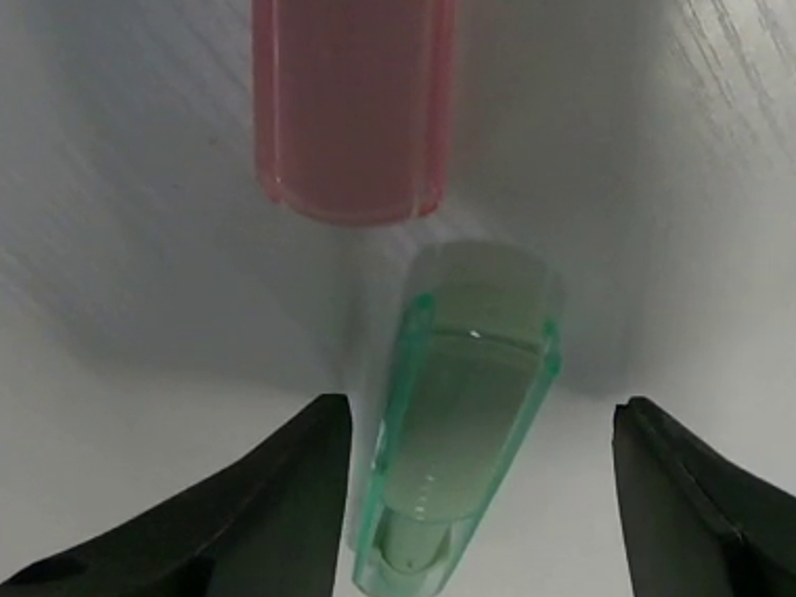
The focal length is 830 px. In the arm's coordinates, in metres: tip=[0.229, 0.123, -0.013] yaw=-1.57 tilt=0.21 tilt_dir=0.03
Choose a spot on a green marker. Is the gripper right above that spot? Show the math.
Green marker: pixel (476, 340)
Where the gripper would land: (479, 406)
Gap right in the image ≈ 0.000 m
Gap up in the image ≈ 0.021 m
Image right, in the arm's axes = (cos(yaw), sin(yaw)) = (cos(-1.57), sin(-1.57)) = (0.001, -1.000)
Image up, in the arm's axes = (-sin(yaw), cos(yaw)) = (1.000, 0.001)
Move = gap right × image right + gap up × image up = 0.000 × (0.001, -1.000) + 0.021 × (1.000, 0.001) = (0.021, 0.000) m
New position = tip + move = (0.229, 0.123) + (0.021, 0.000) = (0.250, 0.123) m
Length of the move = √(0.021² + 0.000²) = 0.021 m
Lined up (within 0.02 m)? 0.021 ≥ 0.02, so no
